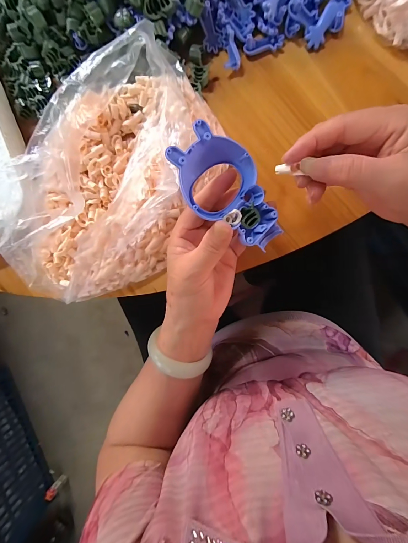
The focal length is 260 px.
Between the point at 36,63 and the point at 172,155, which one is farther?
the point at 36,63

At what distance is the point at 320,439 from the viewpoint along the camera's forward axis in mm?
208

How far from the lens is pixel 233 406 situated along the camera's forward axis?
0.252m

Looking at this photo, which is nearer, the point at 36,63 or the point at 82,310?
the point at 36,63

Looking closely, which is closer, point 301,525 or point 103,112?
point 301,525

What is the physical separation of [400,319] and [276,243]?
1021 mm

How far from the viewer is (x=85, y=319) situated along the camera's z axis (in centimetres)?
113.7

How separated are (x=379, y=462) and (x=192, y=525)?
13.8 centimetres

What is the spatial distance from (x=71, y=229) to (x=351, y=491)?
312 millimetres

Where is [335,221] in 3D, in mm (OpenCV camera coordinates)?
(133, -51, 268)

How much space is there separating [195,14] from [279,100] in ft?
0.367

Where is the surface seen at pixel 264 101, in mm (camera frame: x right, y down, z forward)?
(64, -178, 276)

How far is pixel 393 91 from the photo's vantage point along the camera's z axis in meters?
0.263

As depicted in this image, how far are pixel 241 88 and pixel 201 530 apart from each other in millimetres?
381

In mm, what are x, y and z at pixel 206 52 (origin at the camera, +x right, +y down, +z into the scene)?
(2, -229, 276)

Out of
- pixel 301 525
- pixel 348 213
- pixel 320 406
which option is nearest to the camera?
pixel 301 525

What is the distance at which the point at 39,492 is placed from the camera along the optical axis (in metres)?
1.105

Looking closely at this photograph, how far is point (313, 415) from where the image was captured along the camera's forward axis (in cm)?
22.7

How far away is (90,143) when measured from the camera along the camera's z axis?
0.275 metres

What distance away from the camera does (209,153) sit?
0.207 metres

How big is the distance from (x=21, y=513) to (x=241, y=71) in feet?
5.054

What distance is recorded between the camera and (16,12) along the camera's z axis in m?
0.271

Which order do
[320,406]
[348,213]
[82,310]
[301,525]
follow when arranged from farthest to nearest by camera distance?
[82,310] > [348,213] > [320,406] > [301,525]
